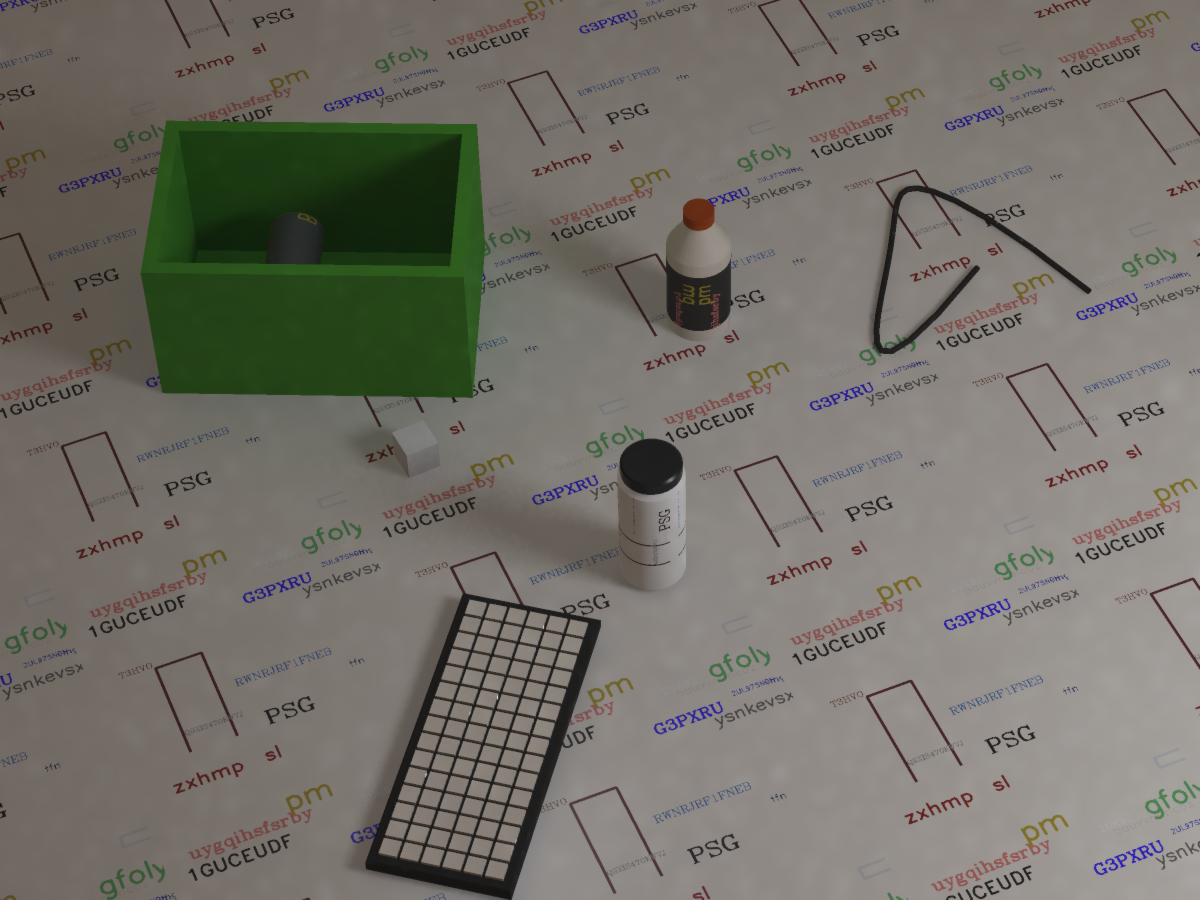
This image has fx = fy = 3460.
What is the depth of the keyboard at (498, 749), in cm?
312.6
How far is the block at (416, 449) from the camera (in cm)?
324.4
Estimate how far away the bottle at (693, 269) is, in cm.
329.8
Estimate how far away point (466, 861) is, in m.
2.969
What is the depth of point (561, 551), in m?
3.203
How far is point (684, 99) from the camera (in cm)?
358.3
